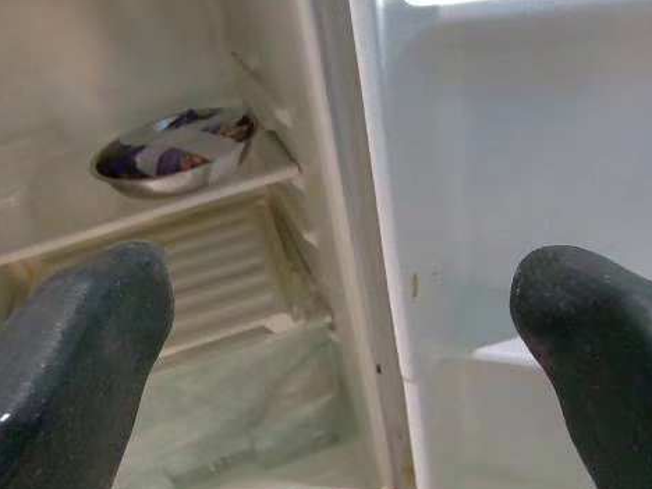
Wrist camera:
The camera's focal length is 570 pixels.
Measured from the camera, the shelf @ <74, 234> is 0.499 meters away.
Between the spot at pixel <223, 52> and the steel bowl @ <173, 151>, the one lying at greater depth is the spot at pixel <223, 52>.
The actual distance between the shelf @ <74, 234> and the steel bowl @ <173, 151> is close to 0.116 meters.
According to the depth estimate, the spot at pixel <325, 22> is 0.300 meters from the camera.
